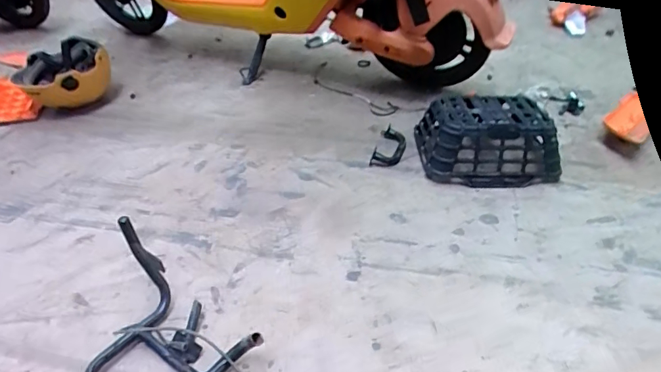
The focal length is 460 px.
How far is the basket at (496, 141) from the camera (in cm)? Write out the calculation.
Edge pixels: (415, 141), (558, 141)
Actual size ≈ 34.1 cm
Size in the image = 558 - 415 = 143 px
Distance = focal length * actual size / size in the image = 460 * 34.1 / 143 = 109.7 cm
